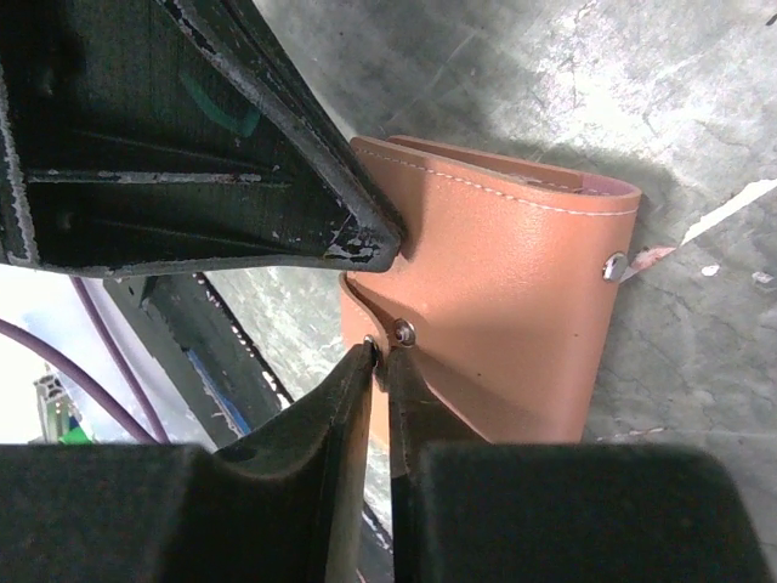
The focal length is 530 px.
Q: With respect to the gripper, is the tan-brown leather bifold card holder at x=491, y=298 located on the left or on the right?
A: right
